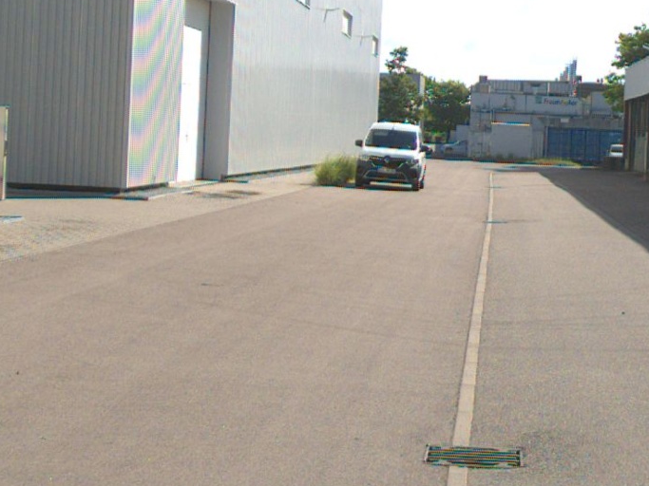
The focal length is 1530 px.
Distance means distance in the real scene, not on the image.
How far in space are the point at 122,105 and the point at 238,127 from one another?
40.1ft

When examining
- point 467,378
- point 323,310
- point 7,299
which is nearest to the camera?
point 467,378

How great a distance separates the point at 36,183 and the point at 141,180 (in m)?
2.01

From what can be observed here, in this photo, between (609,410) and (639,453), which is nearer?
(639,453)

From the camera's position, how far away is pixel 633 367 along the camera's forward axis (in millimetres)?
10316

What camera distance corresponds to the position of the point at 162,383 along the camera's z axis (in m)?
9.09

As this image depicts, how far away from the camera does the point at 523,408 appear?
8963mm

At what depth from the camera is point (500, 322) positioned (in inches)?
518

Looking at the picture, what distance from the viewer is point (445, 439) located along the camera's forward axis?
804cm

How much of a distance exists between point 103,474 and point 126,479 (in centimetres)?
12

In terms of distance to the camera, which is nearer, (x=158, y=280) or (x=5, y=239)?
(x=158, y=280)

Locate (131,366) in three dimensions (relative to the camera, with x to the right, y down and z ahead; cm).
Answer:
(-117, 71, 962)

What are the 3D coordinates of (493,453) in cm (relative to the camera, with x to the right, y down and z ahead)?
(85, 101, 772)

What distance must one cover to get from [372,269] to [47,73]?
542 inches

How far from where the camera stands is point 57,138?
1160 inches

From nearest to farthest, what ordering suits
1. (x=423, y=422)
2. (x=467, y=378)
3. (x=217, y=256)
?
(x=423, y=422)
(x=467, y=378)
(x=217, y=256)

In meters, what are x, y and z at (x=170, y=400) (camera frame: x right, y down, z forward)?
(-0.84, 0.83, 8.77)

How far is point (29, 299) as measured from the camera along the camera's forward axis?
1246cm

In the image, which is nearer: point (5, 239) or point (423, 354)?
point (423, 354)

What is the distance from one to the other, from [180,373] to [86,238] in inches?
365

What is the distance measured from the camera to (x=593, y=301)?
14.7 meters

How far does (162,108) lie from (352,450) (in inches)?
973

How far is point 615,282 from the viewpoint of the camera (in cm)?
1664
